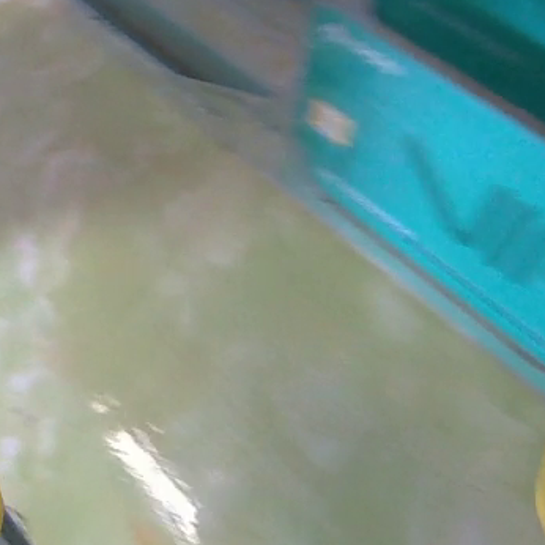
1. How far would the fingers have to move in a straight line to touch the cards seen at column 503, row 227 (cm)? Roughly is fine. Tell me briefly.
About 7 cm.
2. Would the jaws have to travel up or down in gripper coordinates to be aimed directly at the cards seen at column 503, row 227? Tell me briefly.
It's up in the gripper's frame.
